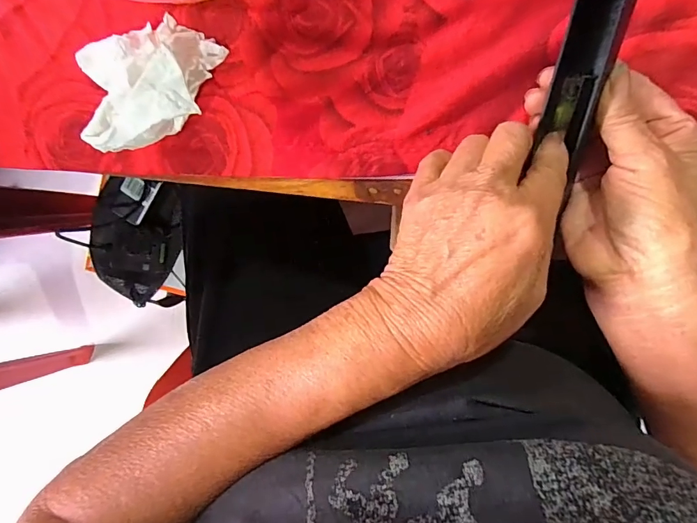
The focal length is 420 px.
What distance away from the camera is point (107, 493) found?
0.678ft

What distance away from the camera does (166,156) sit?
28.2 centimetres

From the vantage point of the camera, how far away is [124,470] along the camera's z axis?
21.0cm

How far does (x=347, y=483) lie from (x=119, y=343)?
852 millimetres

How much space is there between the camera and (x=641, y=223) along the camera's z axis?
0.227 m

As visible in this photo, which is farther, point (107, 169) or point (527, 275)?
point (107, 169)

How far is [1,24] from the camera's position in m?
0.272

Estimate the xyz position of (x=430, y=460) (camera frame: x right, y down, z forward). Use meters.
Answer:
(0.038, 0.093, 0.203)

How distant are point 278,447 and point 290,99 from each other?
0.714ft

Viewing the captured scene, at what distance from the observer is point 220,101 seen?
11.06 inches

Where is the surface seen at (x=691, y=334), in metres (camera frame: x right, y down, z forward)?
(0.183, 0.038, 0.240)

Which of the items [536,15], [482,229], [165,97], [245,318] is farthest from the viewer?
[245,318]

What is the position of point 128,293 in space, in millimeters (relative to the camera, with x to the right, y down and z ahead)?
(-357, 51, 651)

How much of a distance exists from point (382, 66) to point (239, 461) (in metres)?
0.256

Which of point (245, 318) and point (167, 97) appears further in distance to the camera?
point (245, 318)

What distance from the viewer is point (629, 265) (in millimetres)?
240

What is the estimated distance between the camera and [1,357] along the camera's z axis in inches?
23.94

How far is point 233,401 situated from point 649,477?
0.196 m

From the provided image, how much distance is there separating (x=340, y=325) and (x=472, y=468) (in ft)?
0.293

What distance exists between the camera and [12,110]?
0.277 m

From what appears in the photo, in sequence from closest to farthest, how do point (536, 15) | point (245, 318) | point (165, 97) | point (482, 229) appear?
point (482, 229), point (165, 97), point (536, 15), point (245, 318)

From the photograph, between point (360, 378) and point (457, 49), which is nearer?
point (360, 378)

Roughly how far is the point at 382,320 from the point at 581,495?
0.361 ft
